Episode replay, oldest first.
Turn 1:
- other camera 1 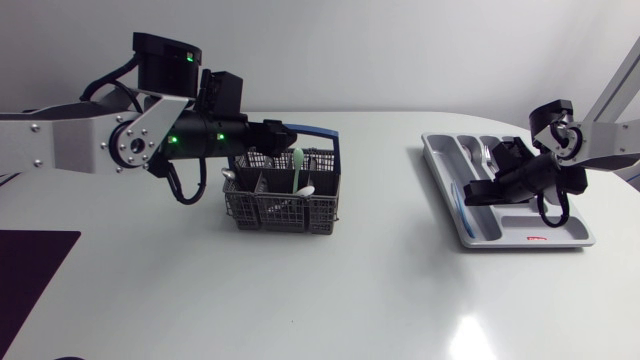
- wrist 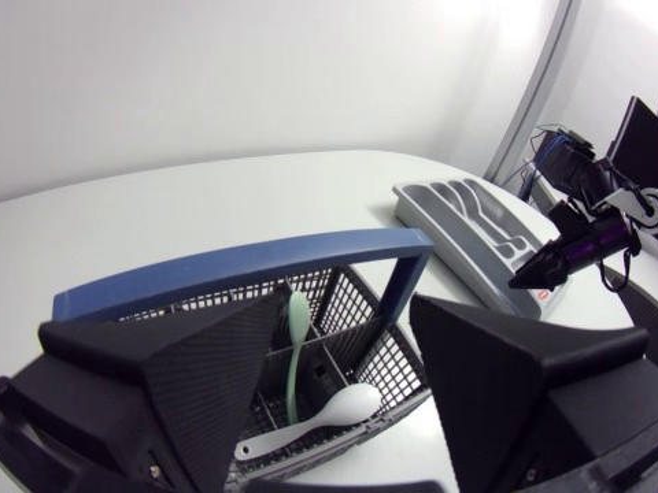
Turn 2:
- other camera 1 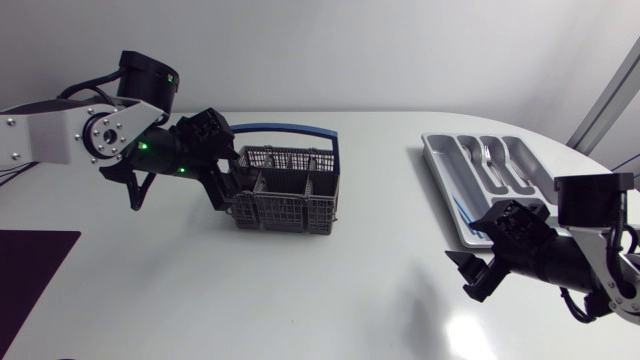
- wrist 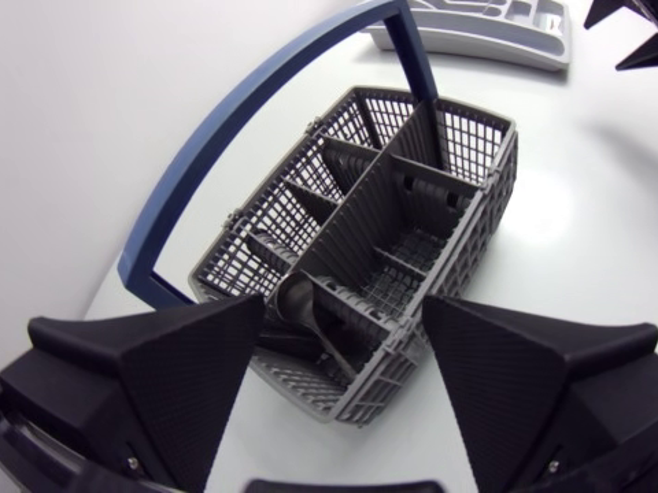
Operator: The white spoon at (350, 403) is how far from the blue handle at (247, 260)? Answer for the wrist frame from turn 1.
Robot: 0.129 metres
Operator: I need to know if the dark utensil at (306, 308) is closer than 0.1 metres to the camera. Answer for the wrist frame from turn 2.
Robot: No
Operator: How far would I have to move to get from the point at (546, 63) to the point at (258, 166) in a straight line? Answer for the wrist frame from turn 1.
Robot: 0.837 metres
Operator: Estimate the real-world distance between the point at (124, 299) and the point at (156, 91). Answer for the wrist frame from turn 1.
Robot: 0.493 metres
